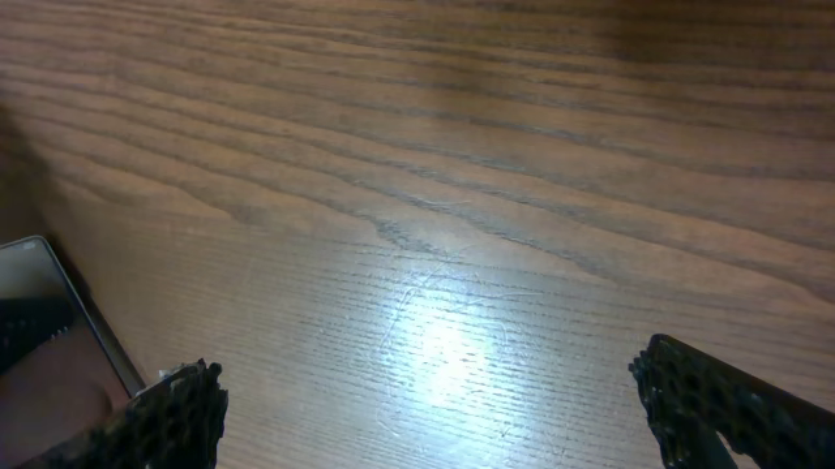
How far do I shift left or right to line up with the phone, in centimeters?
Left by 21.1 cm.
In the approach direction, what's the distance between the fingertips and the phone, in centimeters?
12.3 cm.
